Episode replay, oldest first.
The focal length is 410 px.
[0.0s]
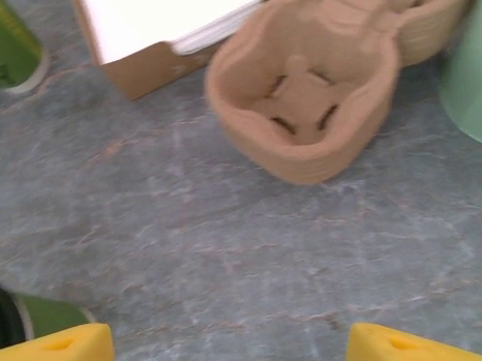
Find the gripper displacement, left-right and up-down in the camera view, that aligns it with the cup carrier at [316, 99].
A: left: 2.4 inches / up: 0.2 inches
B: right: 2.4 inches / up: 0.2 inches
B
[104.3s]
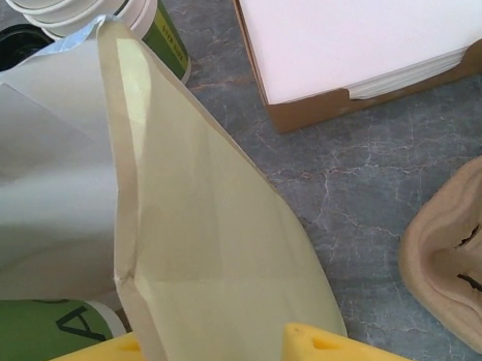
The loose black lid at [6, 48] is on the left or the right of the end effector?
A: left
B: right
A
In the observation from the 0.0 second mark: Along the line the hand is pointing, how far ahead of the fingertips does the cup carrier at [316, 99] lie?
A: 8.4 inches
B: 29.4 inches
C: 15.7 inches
A
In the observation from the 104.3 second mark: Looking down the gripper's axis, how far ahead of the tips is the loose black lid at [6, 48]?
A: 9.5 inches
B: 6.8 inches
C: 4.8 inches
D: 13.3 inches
D
